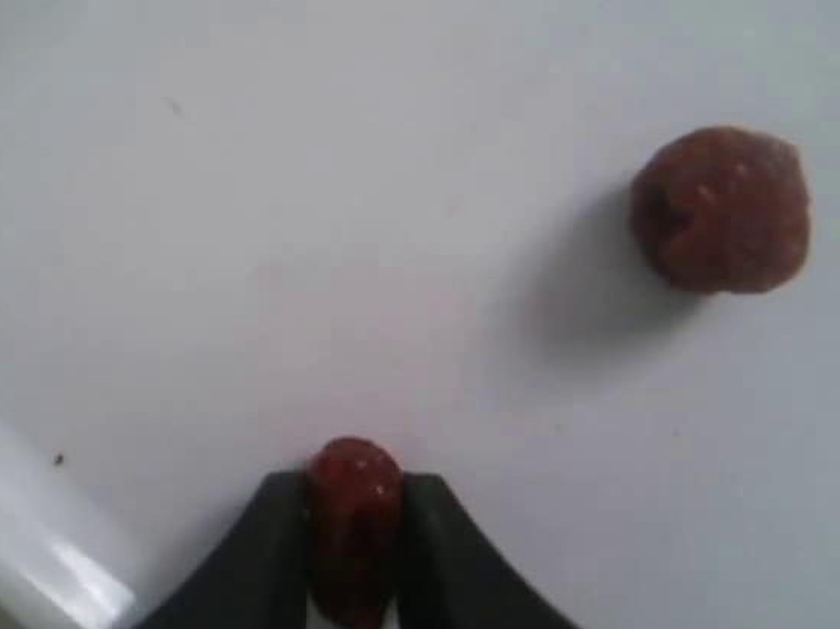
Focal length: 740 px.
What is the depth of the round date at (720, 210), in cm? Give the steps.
Real size ~ 2.4 cm
Edges: (720, 126), (720, 291)
Size in pixels = 291 - 126 = 165 px
Depth = focal length * real size / size in pixels = 740 * 2.4 / 165 = 10.8 cm
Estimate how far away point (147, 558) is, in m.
0.130
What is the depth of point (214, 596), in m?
0.080
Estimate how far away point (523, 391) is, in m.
0.125
